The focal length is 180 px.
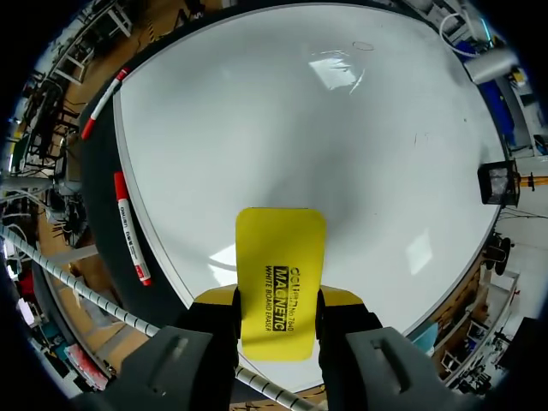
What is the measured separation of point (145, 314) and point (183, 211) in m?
0.176

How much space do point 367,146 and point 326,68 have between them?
0.112 metres

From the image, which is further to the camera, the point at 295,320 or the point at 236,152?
the point at 236,152

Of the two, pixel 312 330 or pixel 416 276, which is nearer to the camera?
pixel 312 330

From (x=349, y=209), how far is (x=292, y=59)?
0.627 feet

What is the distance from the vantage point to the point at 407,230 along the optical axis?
174 mm

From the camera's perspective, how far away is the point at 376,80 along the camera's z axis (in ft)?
0.550

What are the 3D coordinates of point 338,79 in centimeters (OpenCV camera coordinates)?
(7.2, -15.6, 16.6)

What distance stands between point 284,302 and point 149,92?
28.3 centimetres

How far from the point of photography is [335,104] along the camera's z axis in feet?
0.548

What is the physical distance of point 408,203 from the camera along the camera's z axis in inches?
6.82

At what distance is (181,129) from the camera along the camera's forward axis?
0.162 metres

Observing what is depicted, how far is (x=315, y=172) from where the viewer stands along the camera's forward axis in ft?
0.553

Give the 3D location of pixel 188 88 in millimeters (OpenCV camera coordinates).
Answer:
(-108, -145, 161)

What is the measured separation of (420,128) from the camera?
0.171m

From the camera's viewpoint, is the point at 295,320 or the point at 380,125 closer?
the point at 295,320

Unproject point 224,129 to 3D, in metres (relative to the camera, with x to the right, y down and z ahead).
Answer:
(-0.054, -0.081, 0.164)

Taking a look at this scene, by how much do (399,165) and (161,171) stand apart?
0.267 m

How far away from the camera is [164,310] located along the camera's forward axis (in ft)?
0.559

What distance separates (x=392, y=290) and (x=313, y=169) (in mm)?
177

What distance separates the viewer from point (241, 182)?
166 mm
